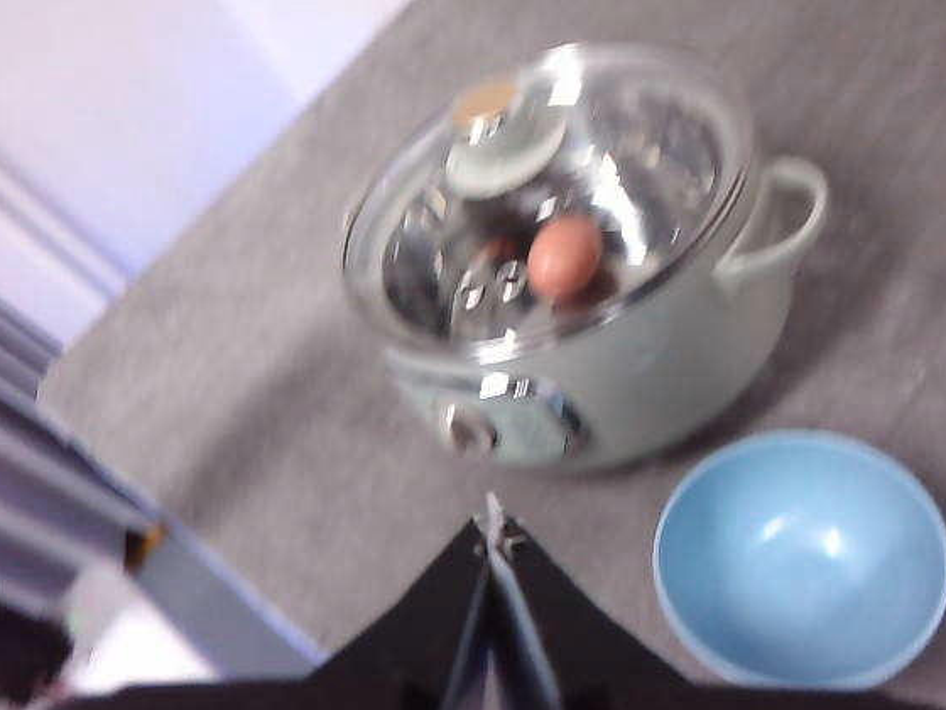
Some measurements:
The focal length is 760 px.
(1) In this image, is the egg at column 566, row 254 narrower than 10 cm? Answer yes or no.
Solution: yes
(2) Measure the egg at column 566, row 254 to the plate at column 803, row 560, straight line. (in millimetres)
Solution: 212 mm
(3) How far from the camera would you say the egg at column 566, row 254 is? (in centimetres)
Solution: 45.4 cm
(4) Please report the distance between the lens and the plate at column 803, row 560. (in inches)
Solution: 14.6 in
